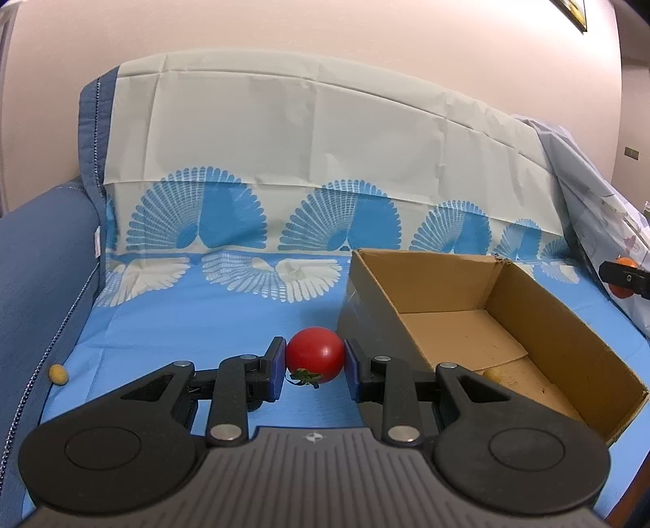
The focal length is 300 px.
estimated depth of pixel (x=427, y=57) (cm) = 67
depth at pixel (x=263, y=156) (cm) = 53
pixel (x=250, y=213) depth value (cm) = 56
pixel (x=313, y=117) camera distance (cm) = 54
